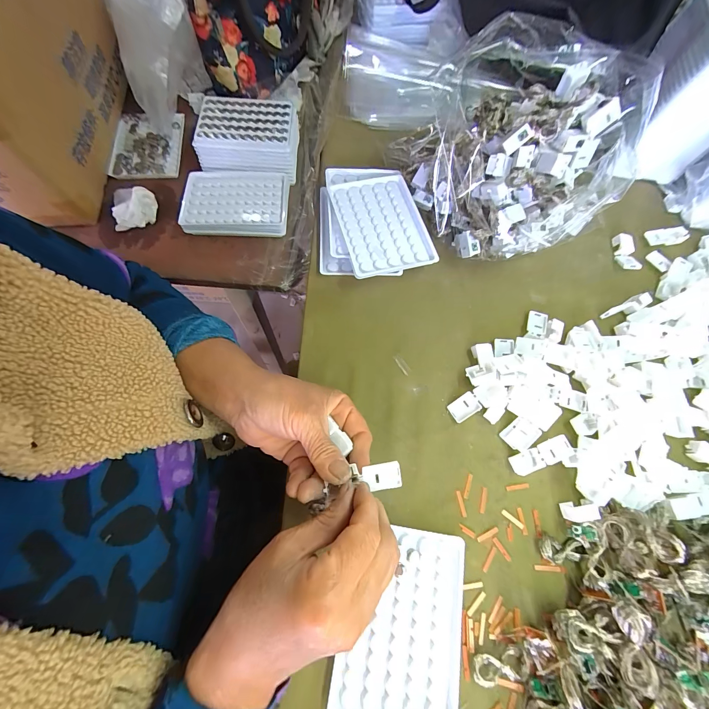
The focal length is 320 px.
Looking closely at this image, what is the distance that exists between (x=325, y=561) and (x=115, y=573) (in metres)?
0.142

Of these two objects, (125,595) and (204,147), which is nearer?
(125,595)

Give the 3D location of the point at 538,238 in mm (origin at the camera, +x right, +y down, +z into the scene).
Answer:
(191, -121, 331)

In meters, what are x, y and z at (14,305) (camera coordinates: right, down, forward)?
(-0.190, -0.027, 0.177)

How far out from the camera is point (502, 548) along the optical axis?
0.907 feet

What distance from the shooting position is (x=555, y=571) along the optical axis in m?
0.272

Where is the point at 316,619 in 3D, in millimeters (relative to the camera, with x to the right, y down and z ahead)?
(-18, 126, 151)

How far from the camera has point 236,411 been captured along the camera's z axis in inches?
10.03

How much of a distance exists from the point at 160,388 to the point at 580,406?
1.250 ft

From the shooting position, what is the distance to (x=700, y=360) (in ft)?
1.124

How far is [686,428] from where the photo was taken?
12.47 inches

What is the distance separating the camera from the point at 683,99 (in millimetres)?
362

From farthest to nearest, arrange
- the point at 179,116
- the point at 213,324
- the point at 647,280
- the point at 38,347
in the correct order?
the point at 179,116 > the point at 647,280 > the point at 213,324 > the point at 38,347

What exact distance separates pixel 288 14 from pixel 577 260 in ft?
1.743

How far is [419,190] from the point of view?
381 millimetres

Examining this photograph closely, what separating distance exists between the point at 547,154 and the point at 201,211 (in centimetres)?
39.4

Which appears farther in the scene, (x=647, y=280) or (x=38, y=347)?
(x=647, y=280)

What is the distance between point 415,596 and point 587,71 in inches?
19.55

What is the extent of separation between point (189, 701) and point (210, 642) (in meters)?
0.025

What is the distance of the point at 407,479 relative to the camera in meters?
0.289

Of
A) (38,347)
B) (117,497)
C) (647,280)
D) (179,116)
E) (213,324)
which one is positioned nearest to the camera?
(38,347)

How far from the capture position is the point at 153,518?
0.743 ft

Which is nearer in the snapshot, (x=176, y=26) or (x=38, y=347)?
(x=38, y=347)
